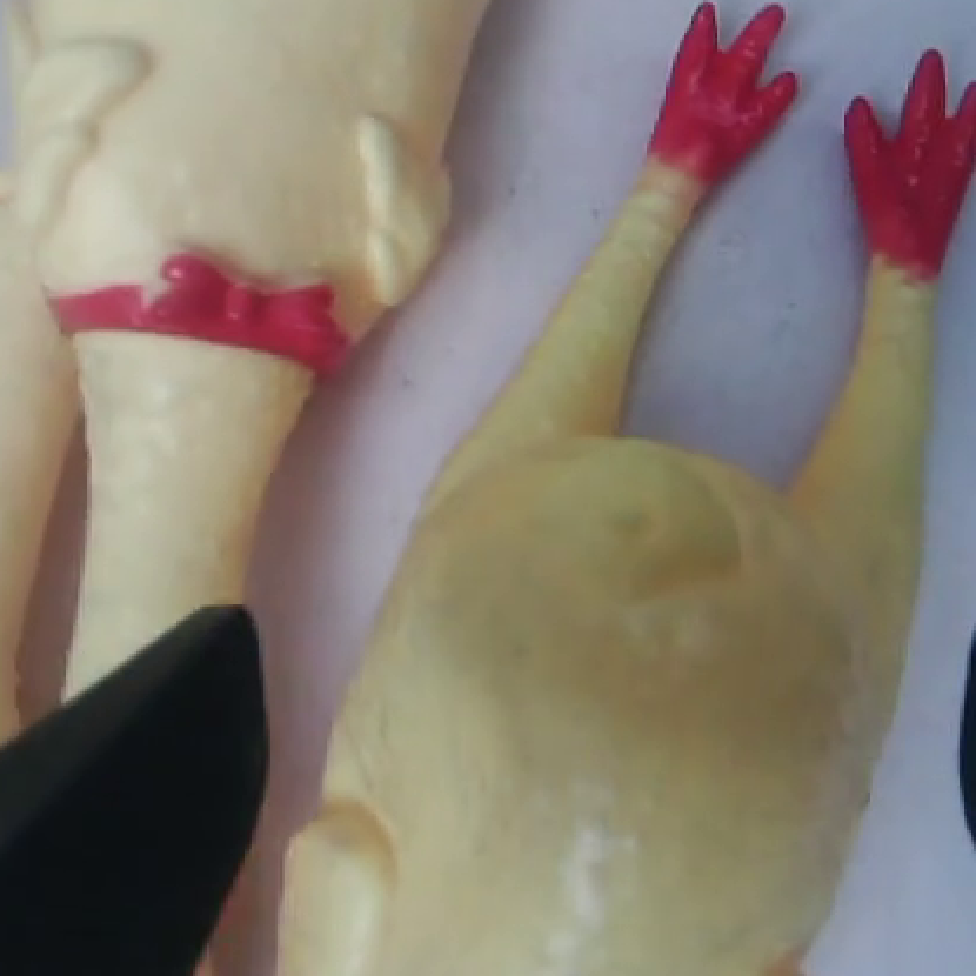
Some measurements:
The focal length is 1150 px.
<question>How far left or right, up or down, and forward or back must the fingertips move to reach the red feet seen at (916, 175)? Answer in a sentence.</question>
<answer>In gripper coordinates, the offset from the fingertips to the red feet seen at (916, 175) is 6.0 centimeters to the right, 2.9 centimeters up and 13.1 centimeters forward.</answer>
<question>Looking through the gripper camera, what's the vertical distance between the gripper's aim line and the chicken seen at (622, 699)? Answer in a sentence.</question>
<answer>The up/down offset of the chicken seen at (622, 699) from the tool axis, in the gripper's own frame, is 1.5 centimeters down.</answer>
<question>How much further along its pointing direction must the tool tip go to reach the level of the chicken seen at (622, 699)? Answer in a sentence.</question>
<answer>The axial distance from the jaws to the chicken seen at (622, 699) is 1.9 centimeters.</answer>
